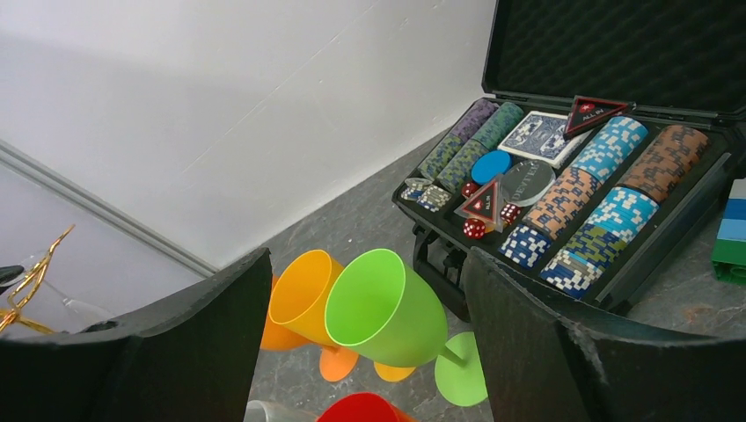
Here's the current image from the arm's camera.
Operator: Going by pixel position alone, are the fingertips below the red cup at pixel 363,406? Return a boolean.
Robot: False.
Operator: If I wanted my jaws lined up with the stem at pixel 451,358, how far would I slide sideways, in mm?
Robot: 80 mm to the right, more or less.
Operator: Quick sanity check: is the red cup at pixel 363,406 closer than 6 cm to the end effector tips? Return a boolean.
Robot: False
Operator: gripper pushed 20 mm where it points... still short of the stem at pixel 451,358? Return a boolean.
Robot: True
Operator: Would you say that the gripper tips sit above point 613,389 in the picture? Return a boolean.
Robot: True.
